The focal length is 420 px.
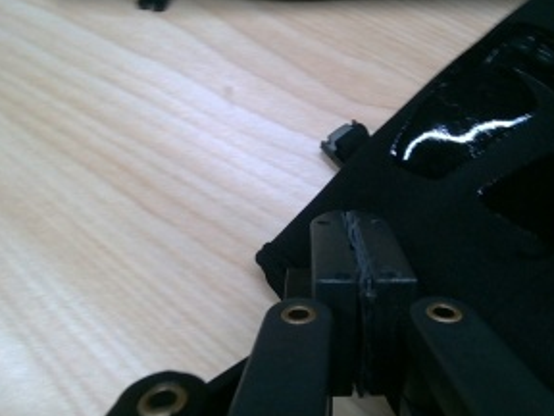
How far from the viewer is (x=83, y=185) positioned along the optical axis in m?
0.132

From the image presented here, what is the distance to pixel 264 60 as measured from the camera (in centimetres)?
14.8

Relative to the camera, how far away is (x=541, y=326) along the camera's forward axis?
0.088 meters

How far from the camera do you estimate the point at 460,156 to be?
0.357 feet

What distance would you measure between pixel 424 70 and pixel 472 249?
0.074 m

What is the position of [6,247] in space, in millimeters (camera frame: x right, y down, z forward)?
(-77, 11, 125)

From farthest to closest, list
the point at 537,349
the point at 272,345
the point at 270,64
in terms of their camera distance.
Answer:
the point at 270,64, the point at 537,349, the point at 272,345

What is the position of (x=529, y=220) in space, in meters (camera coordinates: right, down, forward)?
(0.063, 0.003, 0.099)

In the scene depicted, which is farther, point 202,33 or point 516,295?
point 202,33

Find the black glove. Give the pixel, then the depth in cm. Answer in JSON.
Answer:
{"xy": [520, 130], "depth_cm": 11.3}

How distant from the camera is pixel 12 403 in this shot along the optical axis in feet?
0.353

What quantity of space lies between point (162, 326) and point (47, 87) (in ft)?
0.309

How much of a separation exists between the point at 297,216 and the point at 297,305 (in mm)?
52

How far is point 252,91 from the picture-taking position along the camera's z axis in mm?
143

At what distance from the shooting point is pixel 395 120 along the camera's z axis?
11.6 cm

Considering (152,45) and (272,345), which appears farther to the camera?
(152,45)

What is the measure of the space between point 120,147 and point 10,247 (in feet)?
0.138

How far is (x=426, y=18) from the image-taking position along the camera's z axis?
0.152 meters
